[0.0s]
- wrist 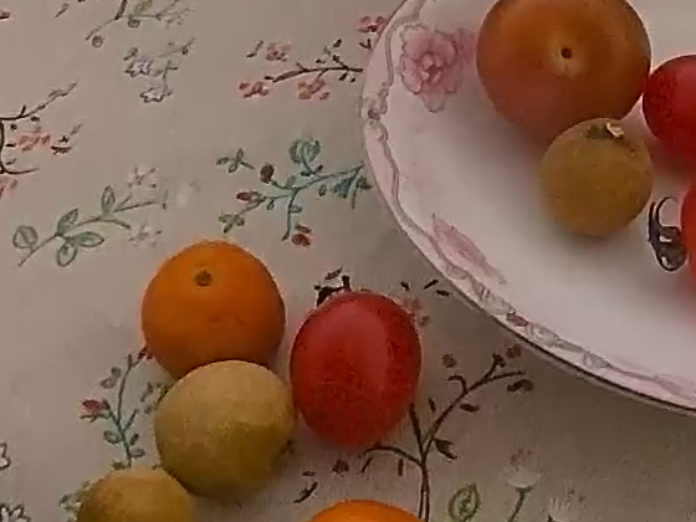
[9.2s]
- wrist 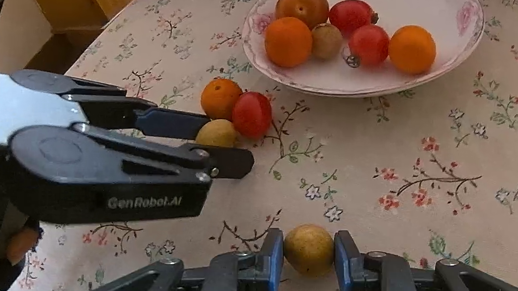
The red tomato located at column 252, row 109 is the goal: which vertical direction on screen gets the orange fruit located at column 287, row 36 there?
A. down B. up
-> A. down
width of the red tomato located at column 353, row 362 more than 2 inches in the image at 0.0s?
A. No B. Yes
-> A. No
